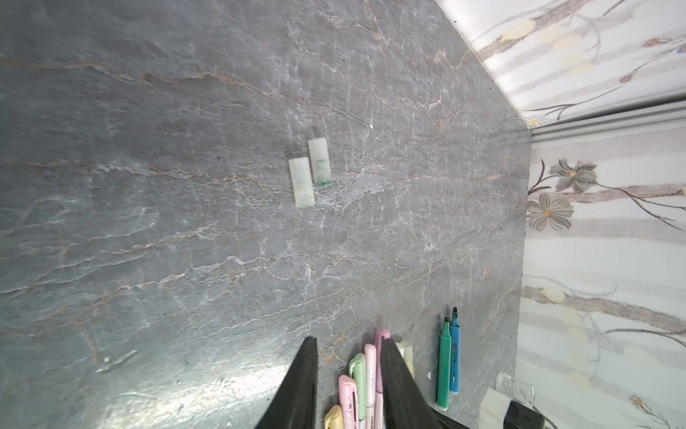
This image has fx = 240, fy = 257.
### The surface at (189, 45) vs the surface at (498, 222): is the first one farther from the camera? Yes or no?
No

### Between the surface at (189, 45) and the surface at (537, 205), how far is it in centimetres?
83.8 cm

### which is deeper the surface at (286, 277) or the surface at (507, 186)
The surface at (507, 186)

